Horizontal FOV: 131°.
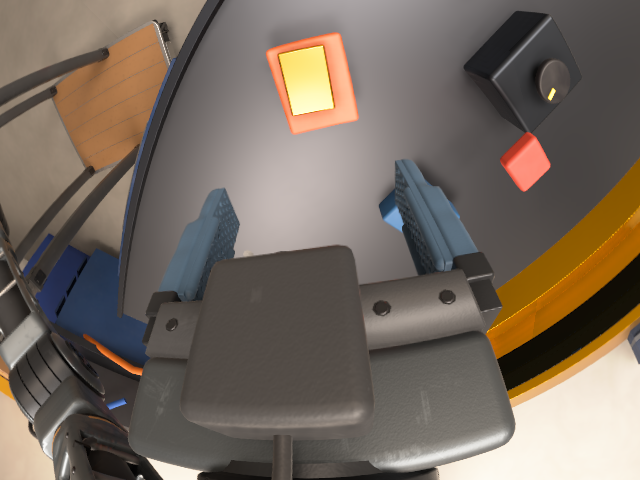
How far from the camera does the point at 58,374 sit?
0.164m

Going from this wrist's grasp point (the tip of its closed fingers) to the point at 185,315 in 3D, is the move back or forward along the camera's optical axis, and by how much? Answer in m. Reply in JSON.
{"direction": "back", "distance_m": 0.080}

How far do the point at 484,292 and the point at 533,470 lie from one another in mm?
2294

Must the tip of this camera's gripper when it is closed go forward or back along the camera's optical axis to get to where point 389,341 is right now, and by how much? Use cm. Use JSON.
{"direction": "back", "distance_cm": 9.5}

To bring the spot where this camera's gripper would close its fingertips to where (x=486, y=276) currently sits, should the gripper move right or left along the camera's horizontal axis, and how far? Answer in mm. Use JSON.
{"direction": "right", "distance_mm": 58}

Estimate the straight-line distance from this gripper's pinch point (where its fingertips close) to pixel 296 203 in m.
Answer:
0.373

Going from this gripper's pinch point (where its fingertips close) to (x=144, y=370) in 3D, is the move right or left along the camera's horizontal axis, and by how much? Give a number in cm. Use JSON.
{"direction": "left", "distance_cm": 4.5}

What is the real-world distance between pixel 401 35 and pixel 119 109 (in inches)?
49.72

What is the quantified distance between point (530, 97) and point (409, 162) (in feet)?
1.123

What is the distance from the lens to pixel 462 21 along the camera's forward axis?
293 mm

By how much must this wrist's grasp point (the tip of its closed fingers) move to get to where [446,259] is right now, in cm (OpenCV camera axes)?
(4.8, 3.3, -6.7)

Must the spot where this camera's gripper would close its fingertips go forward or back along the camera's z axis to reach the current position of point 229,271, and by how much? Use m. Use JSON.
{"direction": "back", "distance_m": 0.100}

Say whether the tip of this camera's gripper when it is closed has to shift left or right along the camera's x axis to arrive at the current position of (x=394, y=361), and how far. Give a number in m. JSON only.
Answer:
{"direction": "right", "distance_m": 0.021}

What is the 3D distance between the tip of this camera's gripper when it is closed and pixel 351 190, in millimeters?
363

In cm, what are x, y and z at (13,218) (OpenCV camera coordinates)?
(-282.1, -19.8, 145.3)

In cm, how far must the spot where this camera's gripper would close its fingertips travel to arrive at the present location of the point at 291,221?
40.1

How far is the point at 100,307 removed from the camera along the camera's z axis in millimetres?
1397

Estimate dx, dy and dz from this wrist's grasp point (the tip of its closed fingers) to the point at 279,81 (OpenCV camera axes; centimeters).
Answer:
(-4.9, -18.2, 17.0)

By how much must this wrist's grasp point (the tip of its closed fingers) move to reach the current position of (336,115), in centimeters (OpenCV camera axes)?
(2.8, -14.6, 20.7)

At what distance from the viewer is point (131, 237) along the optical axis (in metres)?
0.548
